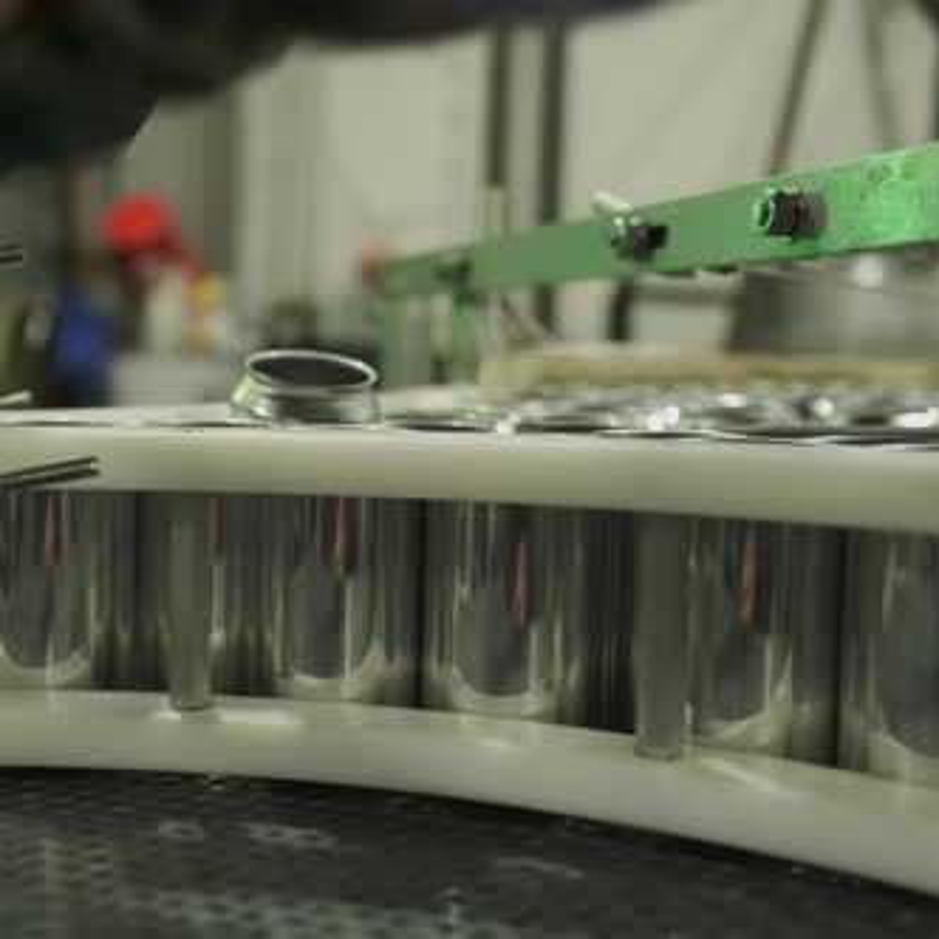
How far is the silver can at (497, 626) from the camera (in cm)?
66.9
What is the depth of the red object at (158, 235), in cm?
348.0
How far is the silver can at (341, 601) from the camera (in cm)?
69.5
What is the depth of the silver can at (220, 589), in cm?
70.5
